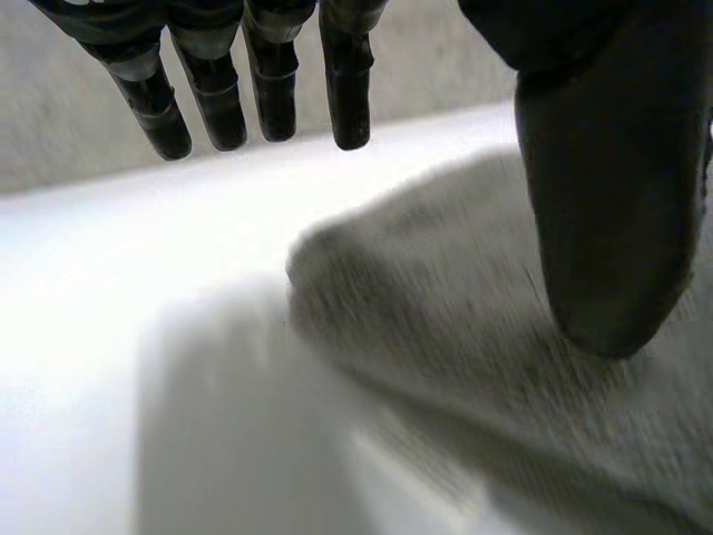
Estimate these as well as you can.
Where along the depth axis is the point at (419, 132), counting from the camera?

About 72 cm

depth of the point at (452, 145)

About 65 cm

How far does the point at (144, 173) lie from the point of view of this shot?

About 63 cm

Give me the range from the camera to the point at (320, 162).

About 62 cm

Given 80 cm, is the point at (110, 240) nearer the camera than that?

Yes

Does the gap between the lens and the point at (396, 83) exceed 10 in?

Yes

